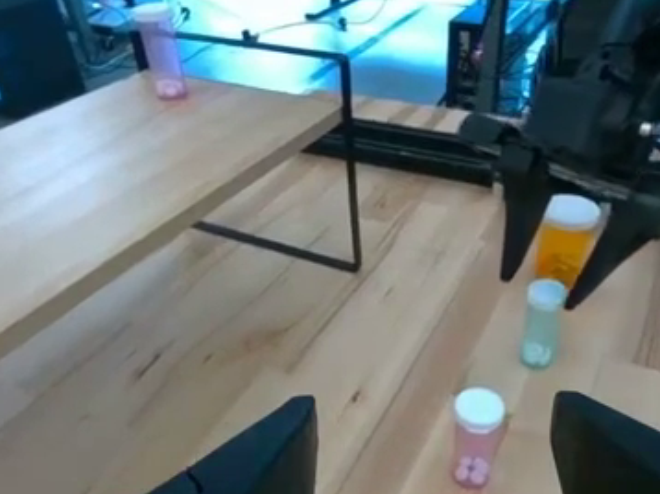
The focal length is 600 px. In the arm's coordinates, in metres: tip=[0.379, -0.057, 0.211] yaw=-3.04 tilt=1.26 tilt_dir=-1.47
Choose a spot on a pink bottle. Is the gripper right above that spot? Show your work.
Pink bottle: at (476, 437)
Spot straight below the gripper: below the picture
Gap right in the picture ~ 0.044 m
Gap up in the picture ~ 0.140 m
Picture right, in the arm's axes = (cos(yaw), sin(yaw)) = (cos(-3.04), sin(-3.04)) = (-0.995, -0.101)
Picture up, in the arm's axes = (-sin(yaw), cos(yaw)) = (0.101, -0.995)
Move = gap right * picture right + gap up * picture up = 0.044 * (-0.995, -0.101) + 0.140 * (0.101, -0.995) = (-0.030, -0.144) m
Target = tip + move = (0.379, -0.057) + (-0.030, -0.144) = (0.349, -0.201) m
Distance to move = sqrt((-0.030)**2 + (-0.144)**2) = 0.147 m
Lined up (within 0.02 m)? 0.147 >= 0.02, so no
